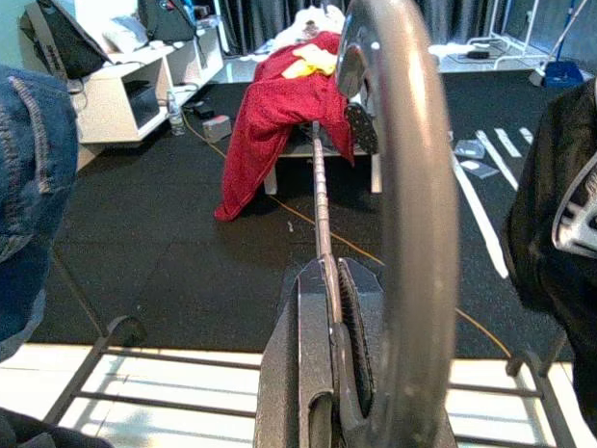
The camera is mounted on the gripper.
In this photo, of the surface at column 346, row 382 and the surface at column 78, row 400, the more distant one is the surface at column 78, row 400.
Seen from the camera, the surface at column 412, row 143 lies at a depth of 2 inches.
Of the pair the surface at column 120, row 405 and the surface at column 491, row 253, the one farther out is the surface at column 491, row 253.
